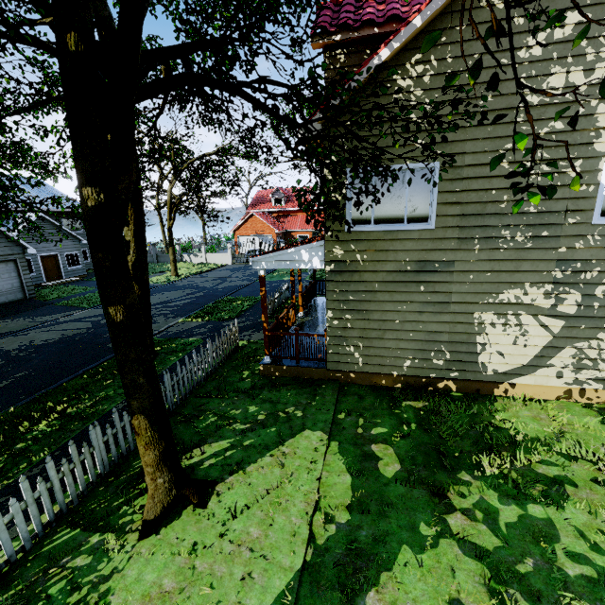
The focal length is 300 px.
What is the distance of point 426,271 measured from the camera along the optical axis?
7152mm

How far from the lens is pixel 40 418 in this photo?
24.5 feet

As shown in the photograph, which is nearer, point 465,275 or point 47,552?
point 47,552

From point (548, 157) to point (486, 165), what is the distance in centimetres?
112

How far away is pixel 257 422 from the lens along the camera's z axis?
6.86 m

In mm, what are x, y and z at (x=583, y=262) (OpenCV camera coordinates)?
(5956, -851, 6406)

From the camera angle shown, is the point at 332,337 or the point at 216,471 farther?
the point at 332,337

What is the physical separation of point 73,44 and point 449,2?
6562 mm

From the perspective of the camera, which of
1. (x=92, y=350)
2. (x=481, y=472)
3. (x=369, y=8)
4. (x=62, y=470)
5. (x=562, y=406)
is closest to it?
(x=62, y=470)

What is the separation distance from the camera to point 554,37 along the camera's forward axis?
557 cm

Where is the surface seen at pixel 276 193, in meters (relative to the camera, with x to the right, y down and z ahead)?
(-3.87, -16.26, 45.06)

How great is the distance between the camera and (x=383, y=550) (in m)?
4.13

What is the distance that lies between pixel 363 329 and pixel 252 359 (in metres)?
4.10

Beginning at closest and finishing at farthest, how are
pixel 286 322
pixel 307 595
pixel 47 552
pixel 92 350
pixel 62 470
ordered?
pixel 307 595, pixel 47 552, pixel 62 470, pixel 286 322, pixel 92 350

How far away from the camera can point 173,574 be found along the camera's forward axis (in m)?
3.93

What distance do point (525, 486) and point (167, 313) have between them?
16006 mm

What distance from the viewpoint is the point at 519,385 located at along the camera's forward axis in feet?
24.2

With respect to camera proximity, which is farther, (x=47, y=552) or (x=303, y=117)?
(x=47, y=552)

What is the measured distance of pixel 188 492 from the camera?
4863mm

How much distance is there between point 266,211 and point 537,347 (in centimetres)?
4330

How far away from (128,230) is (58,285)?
63.8ft

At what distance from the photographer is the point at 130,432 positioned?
6.21 metres

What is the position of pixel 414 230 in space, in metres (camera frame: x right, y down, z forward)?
(2.58, -1.67, 6.97)
